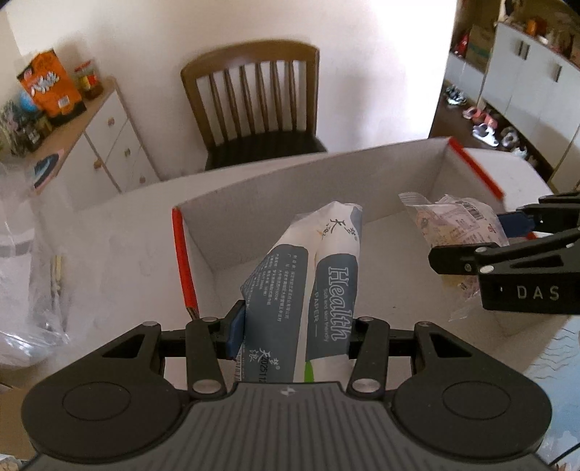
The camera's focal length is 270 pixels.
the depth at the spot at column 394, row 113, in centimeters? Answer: Depth: 102.8 cm.
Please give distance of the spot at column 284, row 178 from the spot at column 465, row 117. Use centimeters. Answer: It's about 241.5 cm.
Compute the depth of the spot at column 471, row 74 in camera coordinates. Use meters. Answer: I'd say 1.701 m.
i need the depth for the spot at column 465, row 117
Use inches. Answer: Somewhere near 70.0 in.
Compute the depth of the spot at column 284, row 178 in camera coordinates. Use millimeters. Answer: Around 217 mm.
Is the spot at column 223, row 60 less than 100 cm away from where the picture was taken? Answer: yes
